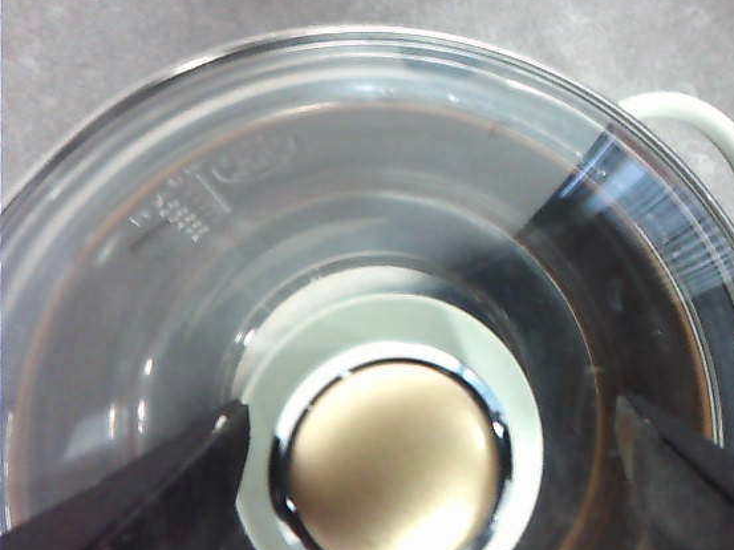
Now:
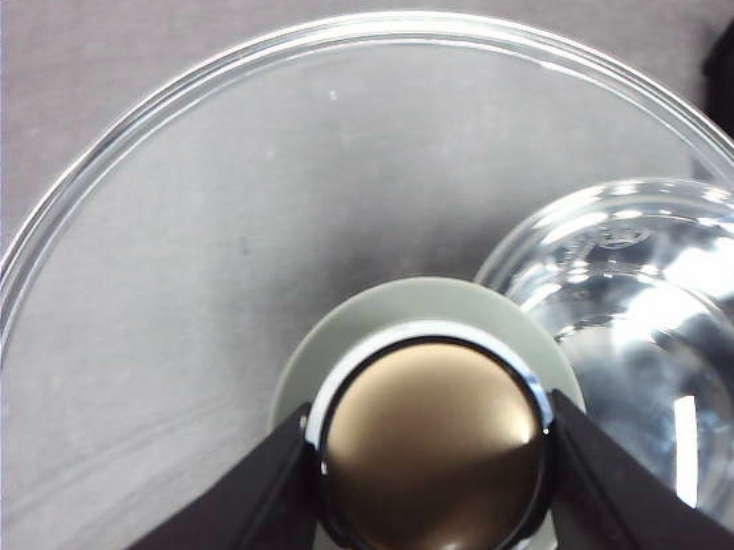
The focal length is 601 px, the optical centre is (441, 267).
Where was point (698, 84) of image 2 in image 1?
out of view
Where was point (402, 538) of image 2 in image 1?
moved
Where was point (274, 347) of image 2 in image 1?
out of view
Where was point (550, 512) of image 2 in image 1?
on the gripper
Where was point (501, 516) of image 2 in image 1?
moved
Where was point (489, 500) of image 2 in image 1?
moved
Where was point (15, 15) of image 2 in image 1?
out of view
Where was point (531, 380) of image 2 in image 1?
moved
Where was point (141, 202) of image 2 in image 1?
out of view
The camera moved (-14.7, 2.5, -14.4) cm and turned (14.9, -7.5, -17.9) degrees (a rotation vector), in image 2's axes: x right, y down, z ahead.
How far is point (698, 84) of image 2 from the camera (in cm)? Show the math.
In image 1: out of view, so can't triangulate
Depth by eye ≈ 54.6 cm
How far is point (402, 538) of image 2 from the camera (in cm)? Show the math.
In image 1: it moved, so can't triangulate
Depth by eye ≈ 9.9 cm
